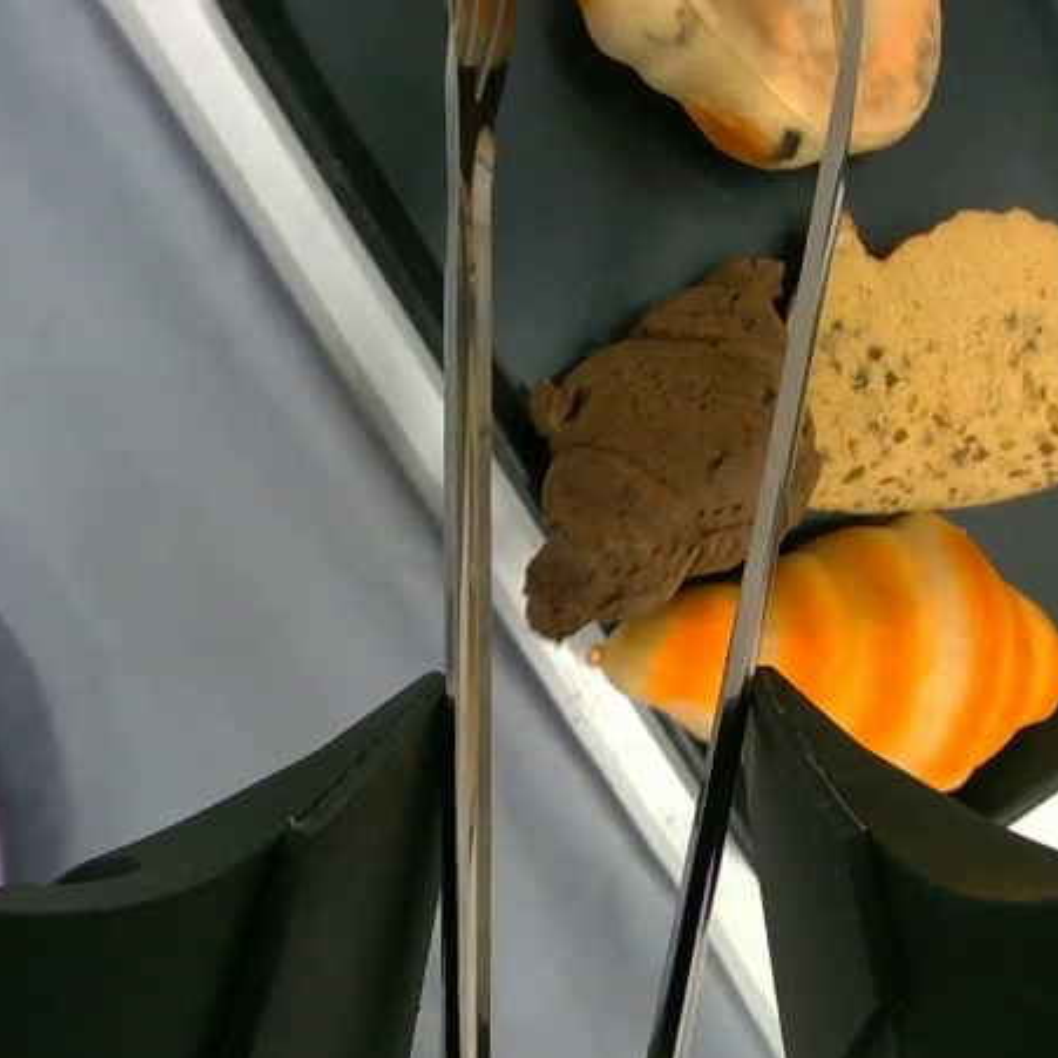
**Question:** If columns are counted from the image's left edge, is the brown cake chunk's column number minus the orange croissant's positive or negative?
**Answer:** Negative

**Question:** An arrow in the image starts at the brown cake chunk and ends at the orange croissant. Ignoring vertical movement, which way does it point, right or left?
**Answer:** Right

